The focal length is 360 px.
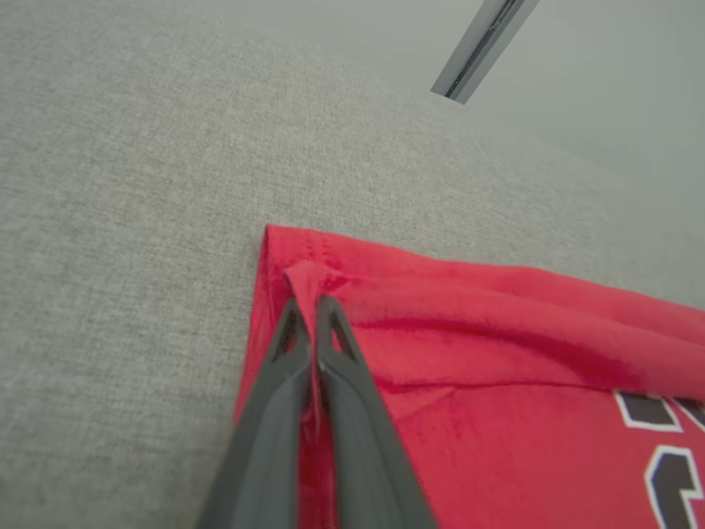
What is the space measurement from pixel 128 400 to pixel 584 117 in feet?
2.556

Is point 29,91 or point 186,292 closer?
point 186,292

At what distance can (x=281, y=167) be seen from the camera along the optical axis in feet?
0.492

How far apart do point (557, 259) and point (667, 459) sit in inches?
3.74

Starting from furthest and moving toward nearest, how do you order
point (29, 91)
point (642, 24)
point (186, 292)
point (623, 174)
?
1. point (623, 174)
2. point (642, 24)
3. point (29, 91)
4. point (186, 292)

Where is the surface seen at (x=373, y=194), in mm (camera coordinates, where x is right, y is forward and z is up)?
(9, 163, 31)

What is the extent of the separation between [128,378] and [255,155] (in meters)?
0.100

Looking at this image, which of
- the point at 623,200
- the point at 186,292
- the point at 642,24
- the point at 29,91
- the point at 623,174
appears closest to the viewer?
the point at 186,292

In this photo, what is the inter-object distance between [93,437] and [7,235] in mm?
62

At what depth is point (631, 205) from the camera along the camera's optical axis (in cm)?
30.5

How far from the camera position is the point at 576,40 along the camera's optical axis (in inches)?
21.95

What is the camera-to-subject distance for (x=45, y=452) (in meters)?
0.067

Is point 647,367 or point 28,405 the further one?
point 647,367

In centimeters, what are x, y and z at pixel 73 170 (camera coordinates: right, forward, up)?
(-9.0, 10.9, 3.1)

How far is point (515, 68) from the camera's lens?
0.590 m

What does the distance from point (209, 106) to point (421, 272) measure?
11.8 centimetres

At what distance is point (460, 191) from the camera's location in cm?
19.6

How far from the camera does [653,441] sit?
0.136 m

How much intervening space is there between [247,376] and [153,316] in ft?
0.100

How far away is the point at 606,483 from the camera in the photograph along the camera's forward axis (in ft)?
0.385

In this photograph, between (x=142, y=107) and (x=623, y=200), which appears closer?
(x=142, y=107)

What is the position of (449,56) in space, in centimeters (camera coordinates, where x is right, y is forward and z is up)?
(15.3, 59.1, 33.0)

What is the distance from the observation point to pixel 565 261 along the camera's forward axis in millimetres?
193
